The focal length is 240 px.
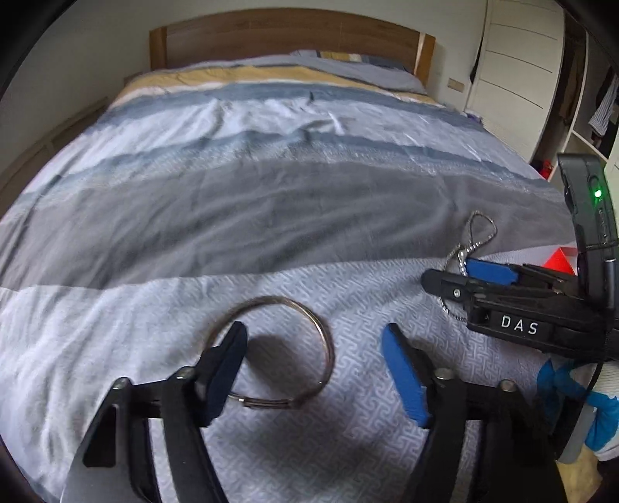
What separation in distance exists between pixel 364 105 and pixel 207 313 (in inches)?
26.16

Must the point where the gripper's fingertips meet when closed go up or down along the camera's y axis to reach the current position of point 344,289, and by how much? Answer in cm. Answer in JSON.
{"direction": "up", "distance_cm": 1.9}

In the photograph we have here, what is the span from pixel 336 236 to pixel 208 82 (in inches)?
40.80

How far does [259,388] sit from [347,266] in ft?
0.315

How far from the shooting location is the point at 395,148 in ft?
1.106

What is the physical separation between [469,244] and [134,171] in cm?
40.4

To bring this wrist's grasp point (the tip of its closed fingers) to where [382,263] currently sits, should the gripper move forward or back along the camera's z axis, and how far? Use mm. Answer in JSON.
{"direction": "forward", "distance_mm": 36}

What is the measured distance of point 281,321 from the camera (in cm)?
13.1

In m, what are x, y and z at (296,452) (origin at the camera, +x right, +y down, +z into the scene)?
(-0.008, 0.087, 0.085)

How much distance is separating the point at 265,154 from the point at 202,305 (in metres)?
0.202

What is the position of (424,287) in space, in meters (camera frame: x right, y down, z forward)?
(0.077, 0.017, 0.155)

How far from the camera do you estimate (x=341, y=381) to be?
0.111 metres

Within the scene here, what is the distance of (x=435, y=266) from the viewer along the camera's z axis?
0.170 meters

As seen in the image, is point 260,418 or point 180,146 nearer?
point 260,418

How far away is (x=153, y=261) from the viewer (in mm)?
147

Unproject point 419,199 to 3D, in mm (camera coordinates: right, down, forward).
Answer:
(114, -70, 235)

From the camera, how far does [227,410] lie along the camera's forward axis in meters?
0.095

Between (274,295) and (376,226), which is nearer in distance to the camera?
(274,295)

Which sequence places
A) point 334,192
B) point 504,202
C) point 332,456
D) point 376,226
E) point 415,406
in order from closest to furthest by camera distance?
point 415,406 < point 332,456 < point 376,226 < point 334,192 < point 504,202

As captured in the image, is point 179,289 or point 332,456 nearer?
point 332,456

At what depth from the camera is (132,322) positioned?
11.5 cm

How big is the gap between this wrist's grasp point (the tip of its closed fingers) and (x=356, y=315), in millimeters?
26

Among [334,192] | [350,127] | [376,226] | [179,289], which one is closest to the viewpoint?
[179,289]

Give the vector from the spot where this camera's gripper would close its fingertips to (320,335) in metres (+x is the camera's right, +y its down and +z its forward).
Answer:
(0.004, 0.005, -0.003)

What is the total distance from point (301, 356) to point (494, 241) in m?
0.235

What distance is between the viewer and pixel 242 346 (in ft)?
0.347

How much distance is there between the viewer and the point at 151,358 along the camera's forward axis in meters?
0.104
